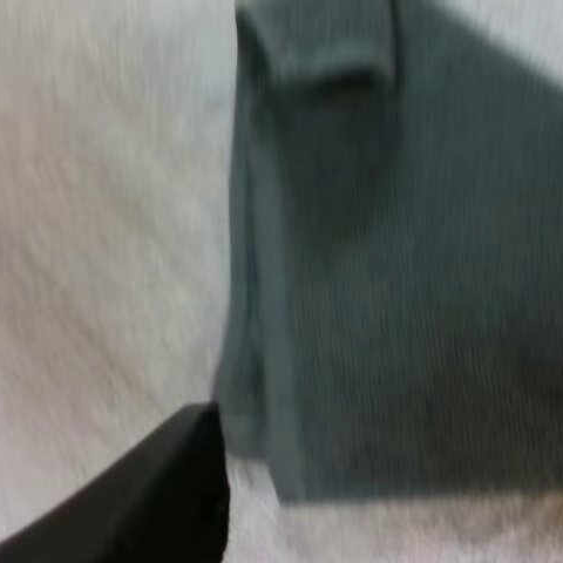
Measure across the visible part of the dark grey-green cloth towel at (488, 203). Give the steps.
True span ~ 17.4 cm
Edge pixels: (488, 42), (490, 489)
Apparent span = sqrt((490 - 488)**2 + (489 - 42)**2) = 447 px
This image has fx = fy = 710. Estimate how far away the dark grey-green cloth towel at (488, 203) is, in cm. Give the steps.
Depth = focal length * true span / apparent span = 710 * 17.4 / 447 = 27.6 cm
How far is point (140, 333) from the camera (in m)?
0.30
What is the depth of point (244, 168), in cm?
30.5
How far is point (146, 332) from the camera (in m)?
0.30
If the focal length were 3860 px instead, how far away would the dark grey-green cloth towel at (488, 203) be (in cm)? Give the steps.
Depth = focal length * true span / apparent span = 3860 * 17.4 / 447 = 150.3 cm
